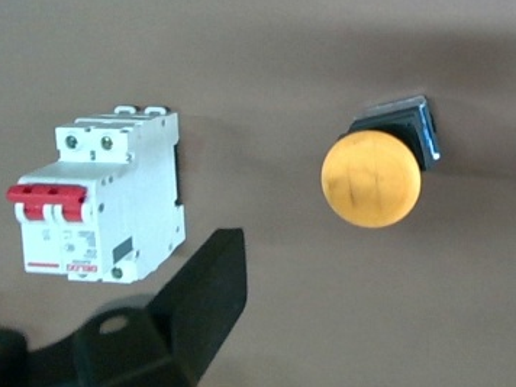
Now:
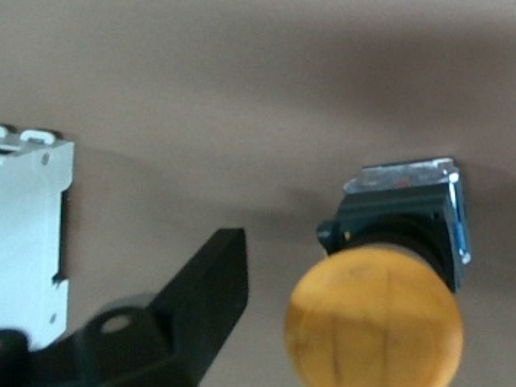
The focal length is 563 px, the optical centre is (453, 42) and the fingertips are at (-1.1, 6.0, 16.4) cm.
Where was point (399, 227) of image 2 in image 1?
[384, 129]
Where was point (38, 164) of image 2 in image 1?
[160, 126]
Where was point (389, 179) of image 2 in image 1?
[382, 110]
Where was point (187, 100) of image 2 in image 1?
[249, 79]
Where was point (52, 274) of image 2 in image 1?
[174, 200]
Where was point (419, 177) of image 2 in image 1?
[400, 106]
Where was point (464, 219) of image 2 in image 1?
[433, 132]
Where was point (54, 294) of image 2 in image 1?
[176, 214]
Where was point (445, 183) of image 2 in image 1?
[416, 106]
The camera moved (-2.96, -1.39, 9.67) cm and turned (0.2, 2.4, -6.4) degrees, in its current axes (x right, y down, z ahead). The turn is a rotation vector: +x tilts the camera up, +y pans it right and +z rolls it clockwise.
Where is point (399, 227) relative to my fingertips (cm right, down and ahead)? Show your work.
In image 1: (384, 129)
Lens distortion: small
Without the rotation = (384, 129) rotated by (-0.2, -2.4, 6.4) degrees = (350, 122)
Parallax in y = 122 - 227 = -105 px
Pixels from centre = 122 - 42 = 80 px
Depth = (focal length · move down - pixels from centre · move ahead) / parallax = (563 · (-1.39) - 80 · 9.67) / (-105) = (-782.57 - 773.6) / (-105) = -1556.17 / (-105) = 14.8 cm
Right of the camera = (x - centre x) · depth / focal length = (399 - 453) · 14.8 / 563 = -1.4 cm
Down from the camera = (y - centre y) · depth / focal length = (227 - 42) · 14.8 / 563 = 4.9 cm
Offset = (right, down, depth) - fingertips = (-1.4, 4.9, 14.8) - (-1.1, 6.0, 16.4) = (-0.3, -1.1, -1.6) cm
Is that point where the fingertips would close? maybe
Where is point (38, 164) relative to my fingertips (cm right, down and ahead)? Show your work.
In image 1: (160, 126)
Lens distortion: small
Without the rotation = (160, 126) rotated by (-0.2, -2.4, 6.4) degrees = (121, 95)
Parallax in x = 121 - 38 = 83 px
Pixels from centre = 121 - 453 = -332 px
Depth = (focal length · move right - pixels from centre · move ahead) / parallax = (563 · (-2.96) - (-332) · 9.67) / 83 = (-1666.48 - (-3210.44)) / 83 = 1543.96 / 83 = 18.6 cm
Right of the camera ≈ -13.9 cm
Down from the camera ≈ 4.1 cm
Offset = (right, down, depth) - fingertips = (-13.9, 4.1, 18.6) - (-1.1, 6.0, 16.4) = (-12.8, -1.9, 2.2) cm
Is that point where the fingertips would close? no
